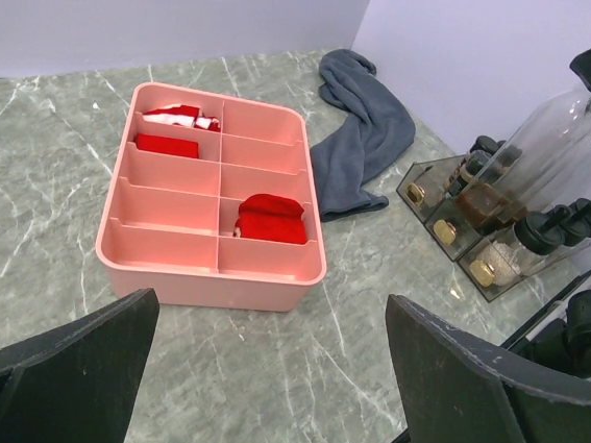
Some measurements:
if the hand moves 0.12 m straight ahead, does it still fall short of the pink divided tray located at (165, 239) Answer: yes
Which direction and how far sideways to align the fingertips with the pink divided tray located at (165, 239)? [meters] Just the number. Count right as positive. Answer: -0.131
